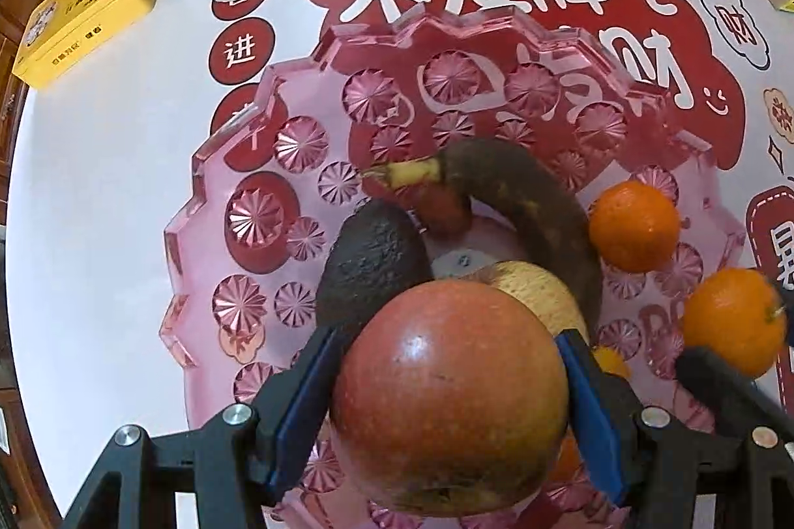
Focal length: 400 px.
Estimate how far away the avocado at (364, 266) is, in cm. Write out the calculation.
True size ≈ 5.9 cm
Edge pixels: (315, 305), (415, 227)
Apparent size = √((415 − 315)² + (305 − 227)²) = 127 px
Distance from the camera = focal length × true size ÷ apparent size = 400 × 5.9 ÷ 127 = 18.6 cm
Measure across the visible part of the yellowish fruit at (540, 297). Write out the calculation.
True size ≈ 5.0 cm
Edge pixels: (492, 265), (586, 328)
Apparent size = √((586 − 492)² + (328 − 265)²) = 113 px
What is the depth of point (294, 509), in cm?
13.8
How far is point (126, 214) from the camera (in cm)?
22.3
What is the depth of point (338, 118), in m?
0.193
